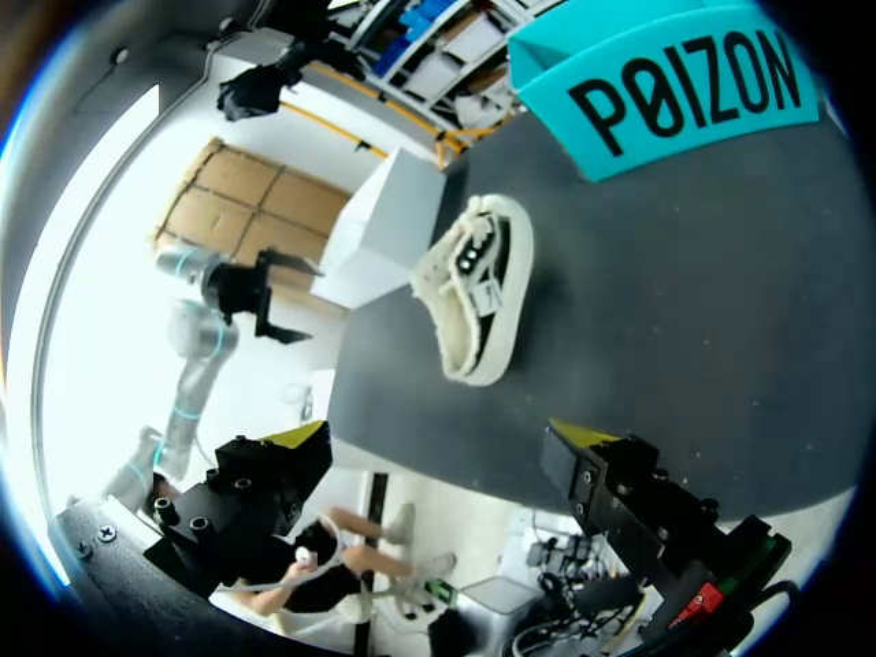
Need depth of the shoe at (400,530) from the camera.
135.9 centimetres
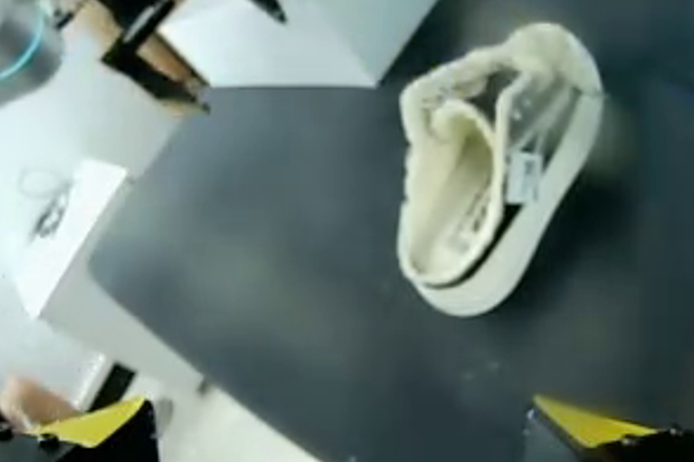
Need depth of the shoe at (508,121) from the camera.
28.9 centimetres
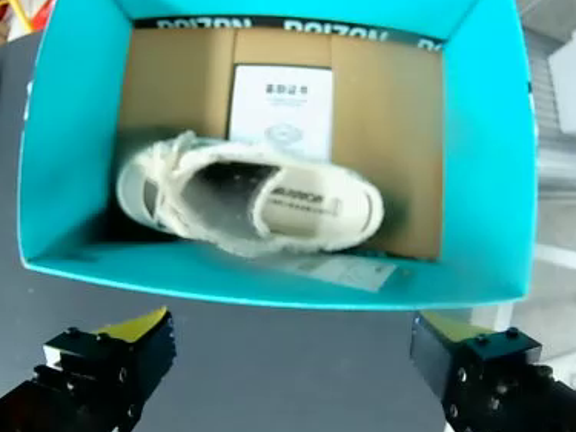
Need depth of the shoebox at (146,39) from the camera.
33.4 centimetres
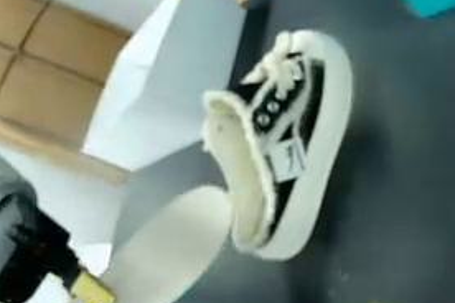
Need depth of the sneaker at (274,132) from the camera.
31.2 centimetres
